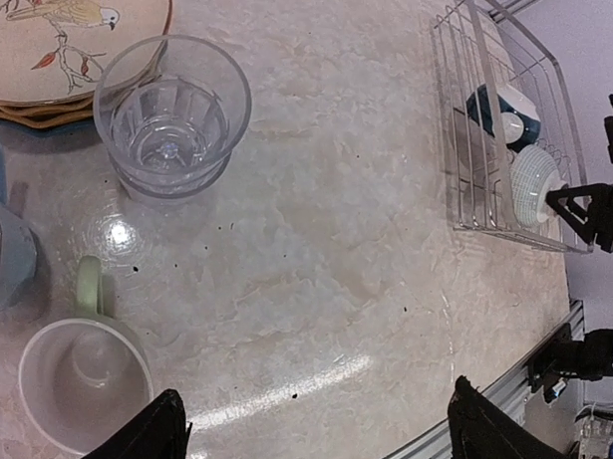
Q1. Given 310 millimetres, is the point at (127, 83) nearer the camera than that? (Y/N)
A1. Y.

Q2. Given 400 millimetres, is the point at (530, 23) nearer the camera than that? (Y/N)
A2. N.

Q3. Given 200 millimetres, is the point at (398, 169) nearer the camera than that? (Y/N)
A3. N.

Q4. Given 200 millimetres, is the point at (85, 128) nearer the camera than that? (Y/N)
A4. N.

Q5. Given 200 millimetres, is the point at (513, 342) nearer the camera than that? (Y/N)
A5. N.

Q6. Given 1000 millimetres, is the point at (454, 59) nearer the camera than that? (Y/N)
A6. Y.

